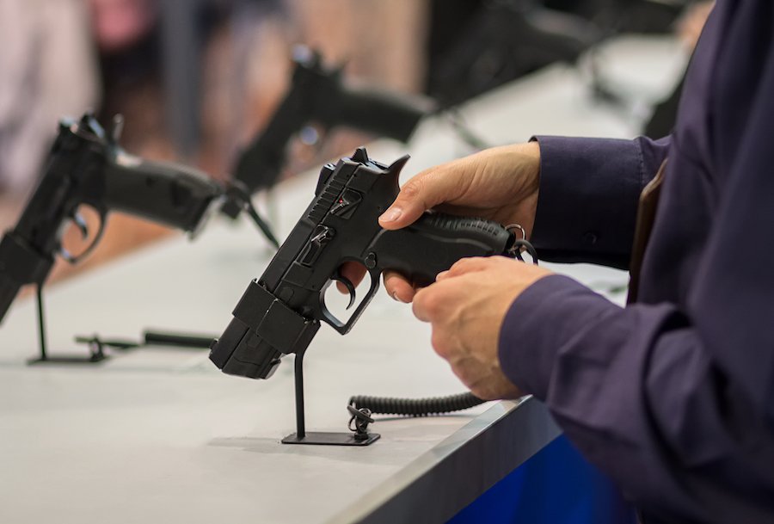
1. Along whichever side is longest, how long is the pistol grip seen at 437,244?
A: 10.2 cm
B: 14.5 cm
A
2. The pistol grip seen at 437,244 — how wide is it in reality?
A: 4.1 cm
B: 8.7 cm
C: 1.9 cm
A
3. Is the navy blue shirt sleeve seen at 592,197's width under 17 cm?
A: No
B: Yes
B
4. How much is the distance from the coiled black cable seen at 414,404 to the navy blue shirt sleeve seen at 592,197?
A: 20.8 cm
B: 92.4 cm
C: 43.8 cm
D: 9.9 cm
A
